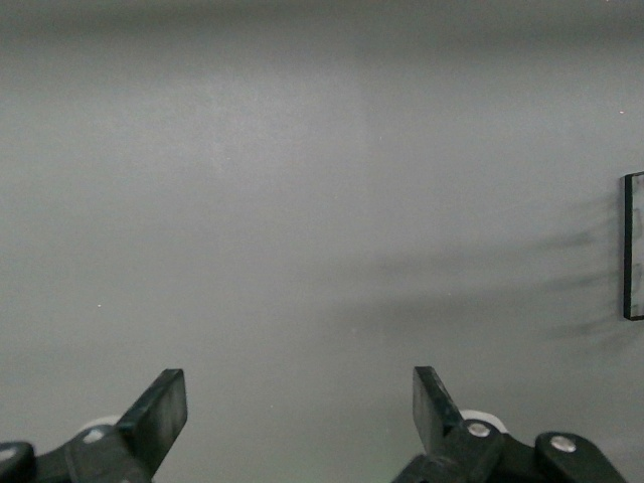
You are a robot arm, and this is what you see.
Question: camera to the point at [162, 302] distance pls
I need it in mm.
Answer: That's 598 mm.

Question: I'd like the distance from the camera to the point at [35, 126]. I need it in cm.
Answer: Depth: 55.0 cm.

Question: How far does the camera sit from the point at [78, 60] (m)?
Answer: The depth is 0.536 m.

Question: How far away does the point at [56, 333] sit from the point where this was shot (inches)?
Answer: Roughly 23.8 in from the viewpoint.

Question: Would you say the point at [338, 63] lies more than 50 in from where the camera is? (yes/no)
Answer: no

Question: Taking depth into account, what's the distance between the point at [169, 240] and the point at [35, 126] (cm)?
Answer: That's roughly 24.4 cm.

